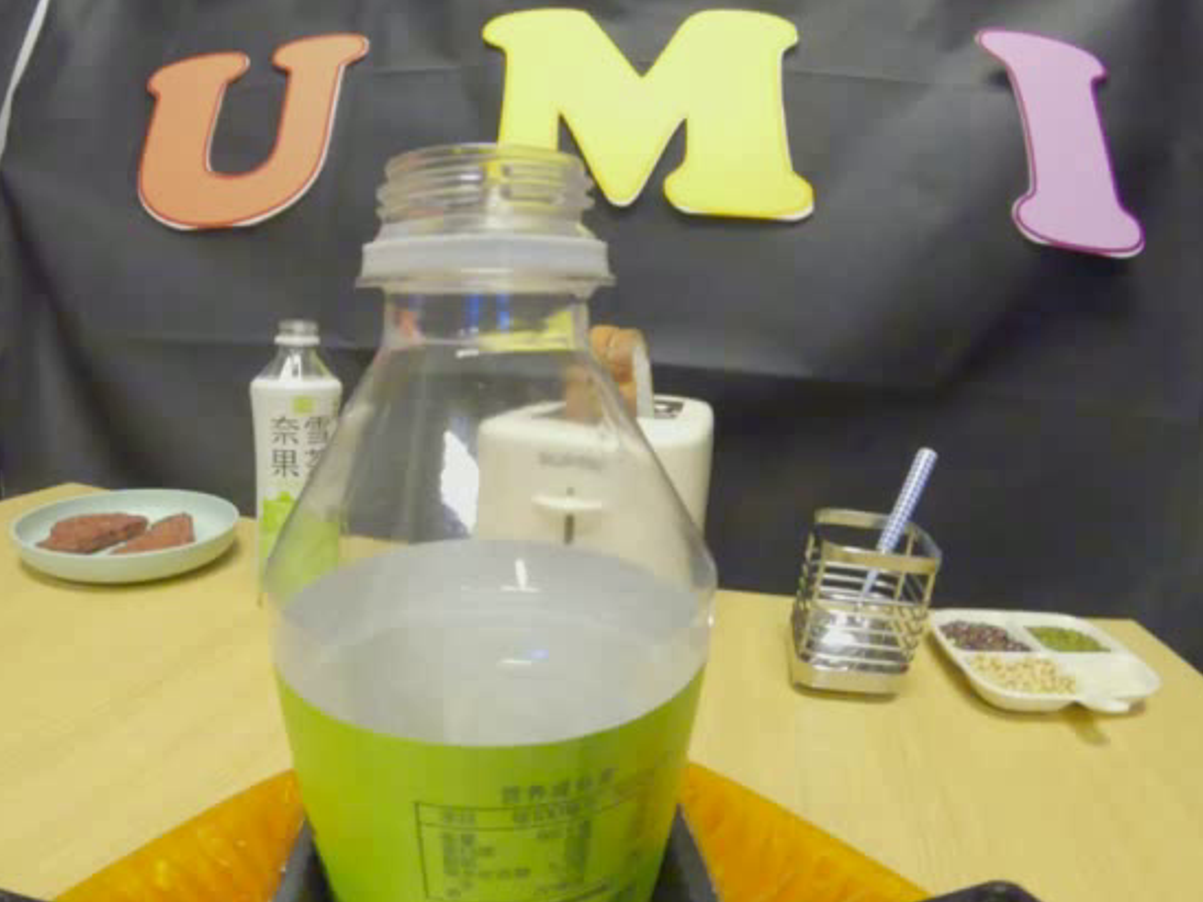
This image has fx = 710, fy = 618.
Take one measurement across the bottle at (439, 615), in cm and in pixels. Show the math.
Physical size: about 6.2 cm
Opposite edges: (272, 643), (712, 571)
Size in the image = sqrt((712 - 272)^2 + (643 - 571)^2) = 446 px
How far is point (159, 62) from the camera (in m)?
0.701
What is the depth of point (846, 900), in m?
0.079
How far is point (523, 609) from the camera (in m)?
0.083
